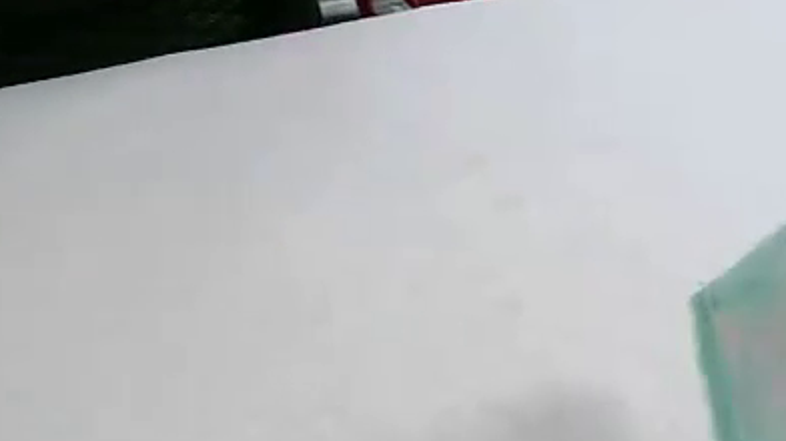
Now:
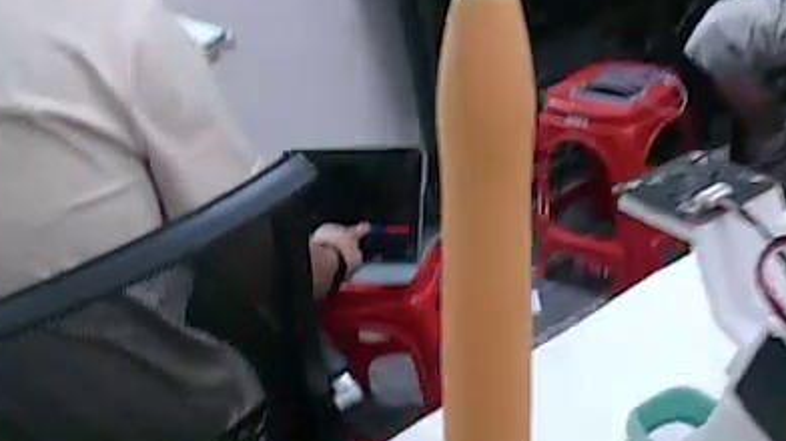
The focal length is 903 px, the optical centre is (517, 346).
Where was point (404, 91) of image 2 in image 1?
out of view
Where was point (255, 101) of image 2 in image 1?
out of view
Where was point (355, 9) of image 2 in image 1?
out of view
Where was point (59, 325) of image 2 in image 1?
out of view
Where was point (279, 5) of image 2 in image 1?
out of view
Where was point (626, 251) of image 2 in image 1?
out of view
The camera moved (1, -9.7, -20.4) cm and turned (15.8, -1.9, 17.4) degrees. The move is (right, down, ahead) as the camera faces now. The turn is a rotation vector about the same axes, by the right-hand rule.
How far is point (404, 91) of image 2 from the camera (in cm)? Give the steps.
Same point in image 1: out of view, so can't triangulate
Estimated depth ≈ 246.5 cm
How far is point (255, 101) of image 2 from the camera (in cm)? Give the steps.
Same point in image 1: out of view, so can't triangulate
Estimated depth ≈ 222.8 cm
